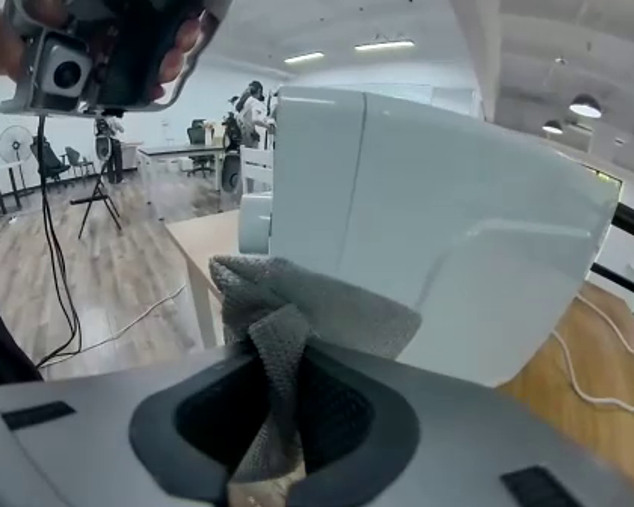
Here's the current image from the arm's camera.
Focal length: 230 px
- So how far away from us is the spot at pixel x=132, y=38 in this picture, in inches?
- 2.6 in
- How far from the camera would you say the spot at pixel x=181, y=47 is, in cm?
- 7.9 cm
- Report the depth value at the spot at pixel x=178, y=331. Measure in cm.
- 111.8 cm
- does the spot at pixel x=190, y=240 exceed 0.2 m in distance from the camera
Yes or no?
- yes
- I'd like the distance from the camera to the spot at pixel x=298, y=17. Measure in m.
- 3.236 m
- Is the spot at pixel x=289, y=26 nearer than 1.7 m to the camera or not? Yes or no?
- no
